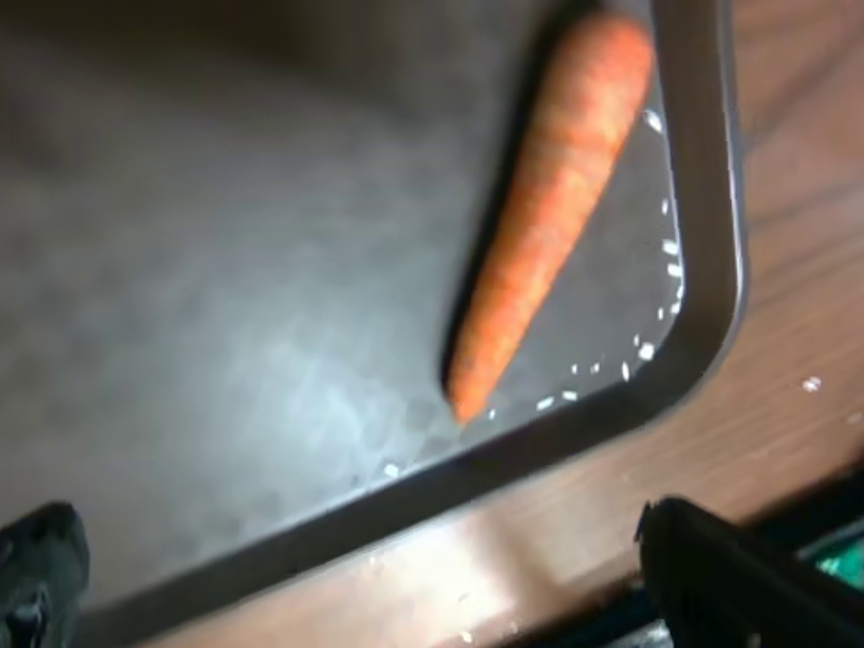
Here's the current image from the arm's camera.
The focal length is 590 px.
Question: find the forward offset of the carrot from the fingertips along the approach axis
(A) 0.161 m
(B) 0.272 m
(C) 0.095 m
(D) 0.458 m
Answer: C

Question: What's the sideways correction so the jaws line up with the carrot?
(A) 0.063 m left
(B) 0.063 m right
Answer: B

